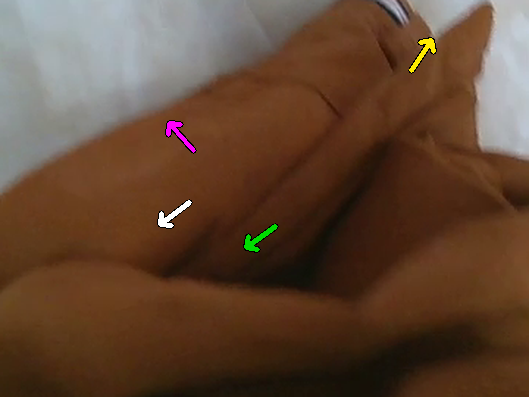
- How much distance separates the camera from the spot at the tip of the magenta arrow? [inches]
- 7.4 in.
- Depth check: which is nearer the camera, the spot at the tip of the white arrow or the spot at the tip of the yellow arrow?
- The spot at the tip of the white arrow.
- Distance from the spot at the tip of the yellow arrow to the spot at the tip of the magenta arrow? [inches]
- 5.8 in.
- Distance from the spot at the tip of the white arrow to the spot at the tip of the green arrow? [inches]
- 1.3 in.
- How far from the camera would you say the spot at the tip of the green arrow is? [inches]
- 7.5 in.
